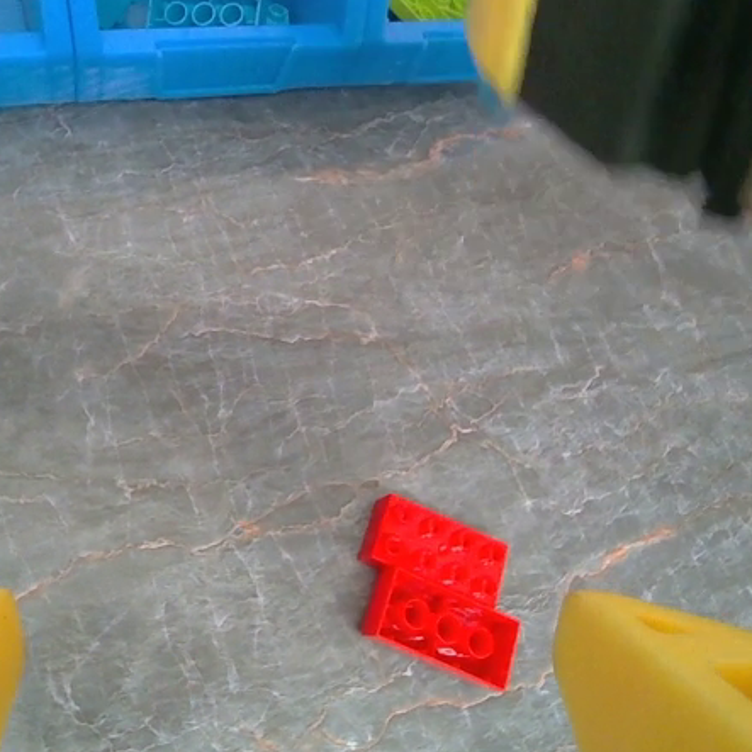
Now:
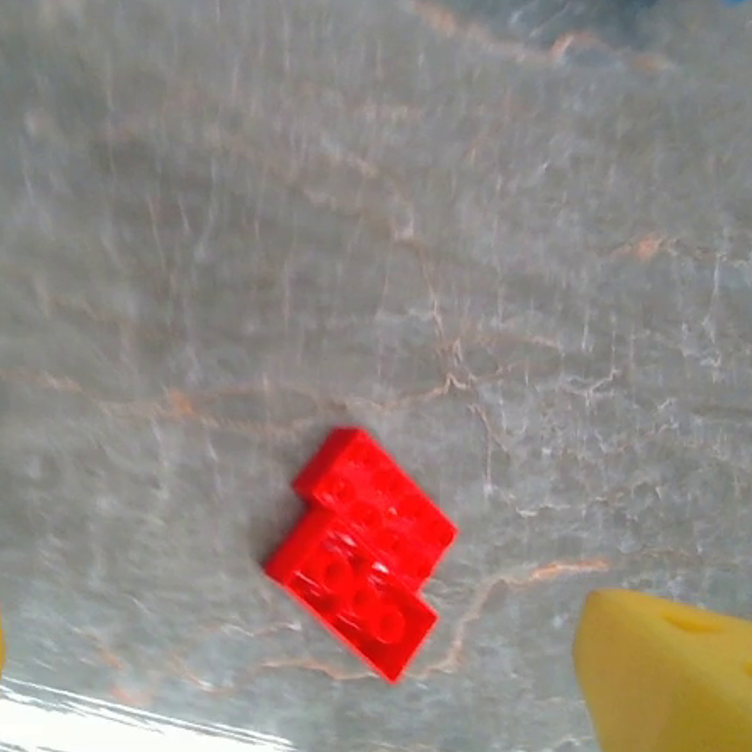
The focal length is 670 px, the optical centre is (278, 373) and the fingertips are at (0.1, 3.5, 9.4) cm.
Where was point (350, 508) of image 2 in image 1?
[407, 558]
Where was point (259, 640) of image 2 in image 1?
[382, 694]
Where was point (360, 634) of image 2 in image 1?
[462, 659]
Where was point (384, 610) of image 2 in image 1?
[470, 631]
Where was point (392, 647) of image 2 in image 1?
[491, 660]
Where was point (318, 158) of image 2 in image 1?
[282, 312]
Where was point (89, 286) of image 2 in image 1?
[153, 467]
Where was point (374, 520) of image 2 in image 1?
[430, 560]
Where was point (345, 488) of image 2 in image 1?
[396, 543]
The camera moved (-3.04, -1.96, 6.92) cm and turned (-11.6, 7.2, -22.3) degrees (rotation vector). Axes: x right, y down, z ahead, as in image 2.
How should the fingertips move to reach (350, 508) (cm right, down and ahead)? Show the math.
Same point in image 1: (407, 558)
Lens distortion: small
Corrected for the turn = (407, 558) rotated by (11.6, -7.2, 22.3) degrees = (270, 437)
Disparity in x = 270 - 350 = -80 px
Pixels from centre = 270 - 278 = -8 px
Depth = (focal length * move right - pixels from centre * move ahead) / disparity = (670 * (-3.04) - (-8) * 6.92) / (-80) = (-2036.8 - (-55.36)) / (-80) = -1981.44 / (-80) = 24.8 cm
Right of the camera = (x - centre x) * depth / focal length = (350 - 278) * 24.8 / 670 = 2.7 cm
Down from the camera = (y - centre y) * depth / focal length = (508 - 373) * 24.8 / 670 = 5.0 cm
From the fingertips = (right, down, depth) - fingertips = (2.7, 5.0, 24.8) - (0.1, 3.5, 9.4) = (2.6, 1.5, 15.4) cm
Is that point where the fingertips would close? no
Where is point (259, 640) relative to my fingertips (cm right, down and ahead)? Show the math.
Same point in image 1: (382, 694)
Lens distortion: small
Corrected for the turn = (382, 694) rotated by (11.6, -7.2, 22.3) degrees = (200, 541)
Disparity in y = 541 - 640 = -99 px
Pixels from centre = 541 - 373 = 168 px
Depth = (focal length * move down - pixels from centre * move ahead) / disparity = (670 * (-1.96) - 168 * 6.92) / (-99) = (-1313.2 - 1162.56) / (-99) = -2475.76 / (-99) = 25.0 cm
Right of the camera = (x - centre x) * depth / focal length = (259 - 278) * 25.0 / 670 = -0.7 cm
Down from the camera = (y - centre y) * depth / focal length = (640 - 373) * 25.0 / 670 = 10.0 cm
From the fingertips = (right, down, depth) - fingertips = (-0.7, 10.0, 25.0) - (0.1, 3.5, 9.4) = (-0.8, 6.5, 15.6) cm
Is that point where the fingertips would close? no
